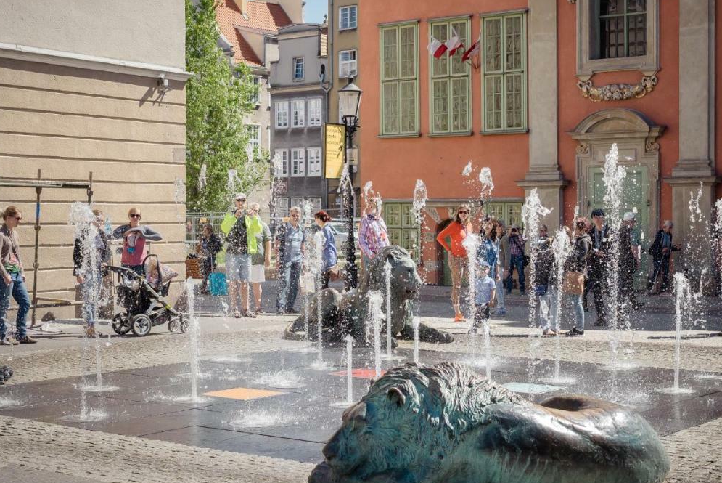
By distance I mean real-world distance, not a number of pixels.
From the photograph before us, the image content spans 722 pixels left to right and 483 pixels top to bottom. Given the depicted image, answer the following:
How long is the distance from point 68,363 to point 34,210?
439 centimetres

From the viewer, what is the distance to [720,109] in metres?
23.2

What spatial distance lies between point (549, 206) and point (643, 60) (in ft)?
12.8

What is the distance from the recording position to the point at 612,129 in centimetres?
2445

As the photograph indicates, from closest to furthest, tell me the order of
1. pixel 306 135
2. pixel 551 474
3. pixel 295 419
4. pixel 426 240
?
pixel 551 474
pixel 295 419
pixel 426 240
pixel 306 135

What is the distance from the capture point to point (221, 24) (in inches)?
2651

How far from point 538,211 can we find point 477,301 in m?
9.43

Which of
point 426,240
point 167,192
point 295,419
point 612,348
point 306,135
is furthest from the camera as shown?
point 306,135

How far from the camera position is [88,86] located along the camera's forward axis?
17.1 metres

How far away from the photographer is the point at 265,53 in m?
68.4

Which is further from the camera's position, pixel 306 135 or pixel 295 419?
pixel 306 135

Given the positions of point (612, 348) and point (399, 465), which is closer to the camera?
point (399, 465)

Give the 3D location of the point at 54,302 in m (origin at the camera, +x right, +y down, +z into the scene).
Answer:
(-4.62, 0.92, 16.32)

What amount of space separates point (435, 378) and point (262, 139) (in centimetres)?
6371

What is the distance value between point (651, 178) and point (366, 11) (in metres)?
9.19

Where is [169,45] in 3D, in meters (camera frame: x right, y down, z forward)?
(-3.29, -3.36, 18.54)

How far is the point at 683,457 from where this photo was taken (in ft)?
23.3

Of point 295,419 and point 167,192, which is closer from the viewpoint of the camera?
point 295,419

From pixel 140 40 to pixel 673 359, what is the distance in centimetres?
1022

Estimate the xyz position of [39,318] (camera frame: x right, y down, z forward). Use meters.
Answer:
(-4.88, 1.17, 16.47)

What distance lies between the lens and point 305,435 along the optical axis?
7.93 metres

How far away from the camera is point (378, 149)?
1130 inches

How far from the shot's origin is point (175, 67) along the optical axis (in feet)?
61.1
